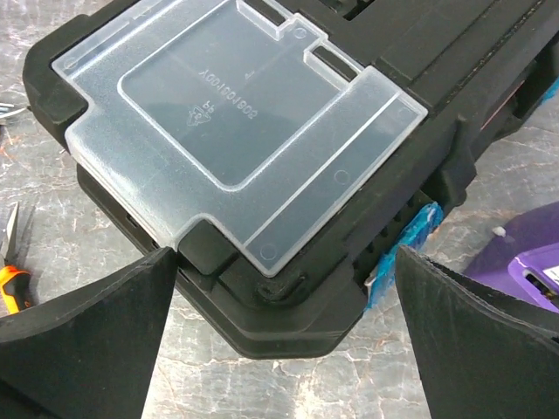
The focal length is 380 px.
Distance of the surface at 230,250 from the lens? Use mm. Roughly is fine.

Roughly 145 millimetres.

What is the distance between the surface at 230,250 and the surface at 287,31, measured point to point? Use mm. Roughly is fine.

Roughly 109 millimetres.

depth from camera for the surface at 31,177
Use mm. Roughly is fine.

Roughly 377 millimetres.

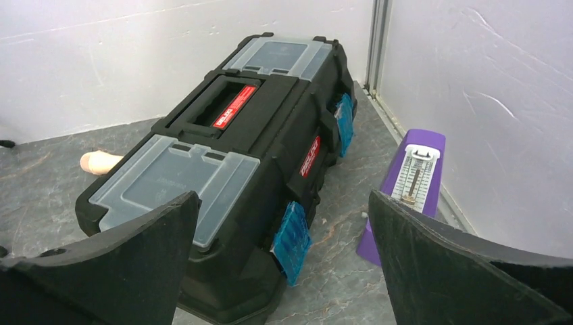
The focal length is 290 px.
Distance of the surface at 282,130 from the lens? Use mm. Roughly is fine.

Roughly 325 millimetres.

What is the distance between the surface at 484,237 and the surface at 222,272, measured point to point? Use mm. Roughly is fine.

Roughly 416 millimetres.

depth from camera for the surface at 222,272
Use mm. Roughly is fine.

Roughly 245 millimetres.

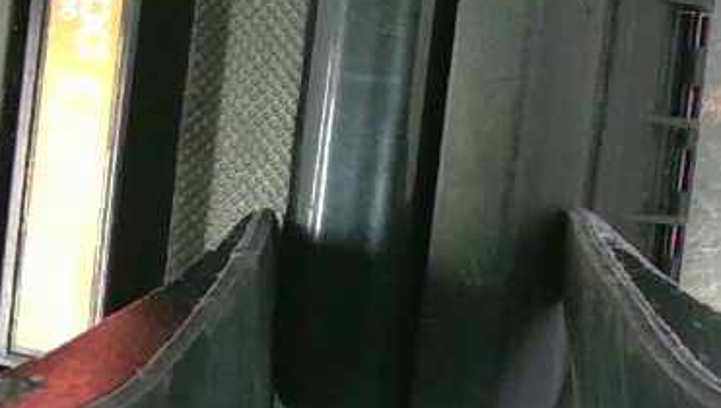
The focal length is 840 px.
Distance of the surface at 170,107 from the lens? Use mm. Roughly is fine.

Roughly 150 millimetres.

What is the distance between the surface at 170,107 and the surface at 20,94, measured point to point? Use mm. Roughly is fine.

Roughly 27 millimetres.

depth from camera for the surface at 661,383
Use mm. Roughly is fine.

Roughly 87 millimetres.

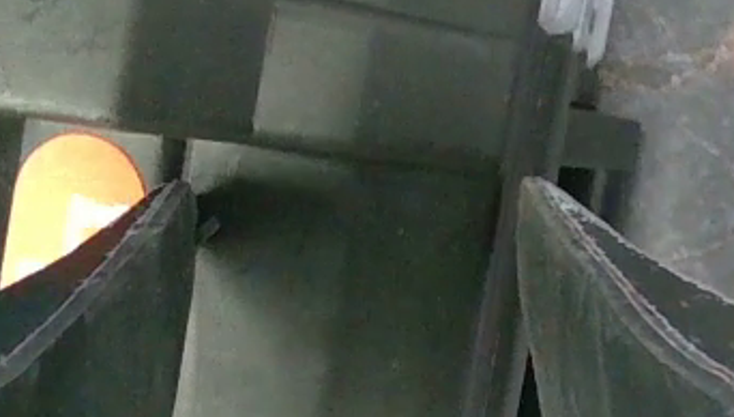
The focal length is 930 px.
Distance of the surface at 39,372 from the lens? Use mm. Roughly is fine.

Roughly 81 millimetres.

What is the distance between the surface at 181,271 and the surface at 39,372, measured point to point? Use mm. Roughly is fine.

Roughly 55 millimetres.

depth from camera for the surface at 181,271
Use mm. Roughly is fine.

Roughly 136 millimetres.

